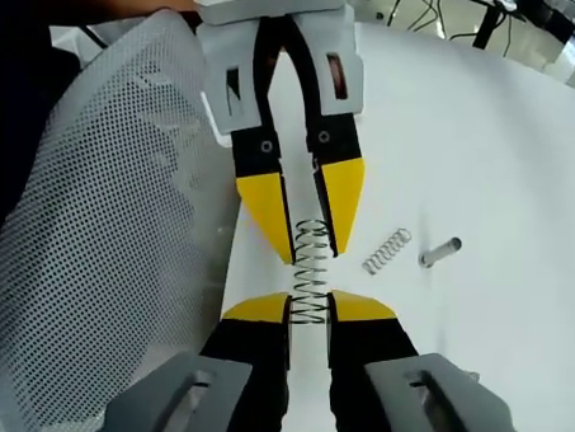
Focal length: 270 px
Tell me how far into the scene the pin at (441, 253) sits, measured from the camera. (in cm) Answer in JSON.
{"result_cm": 19.8}
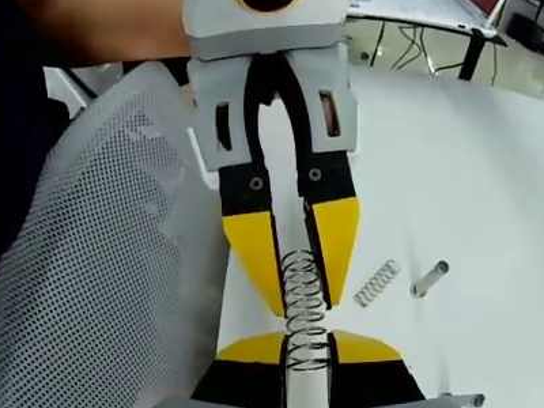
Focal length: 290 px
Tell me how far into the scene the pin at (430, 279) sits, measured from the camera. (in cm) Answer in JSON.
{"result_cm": 20.8}
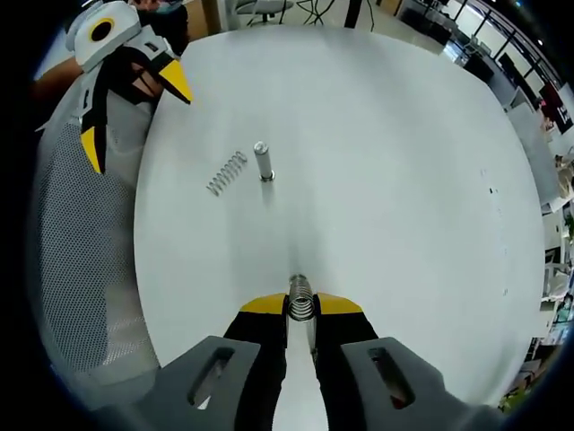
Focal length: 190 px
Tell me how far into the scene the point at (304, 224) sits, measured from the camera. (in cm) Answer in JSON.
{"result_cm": 18.5}
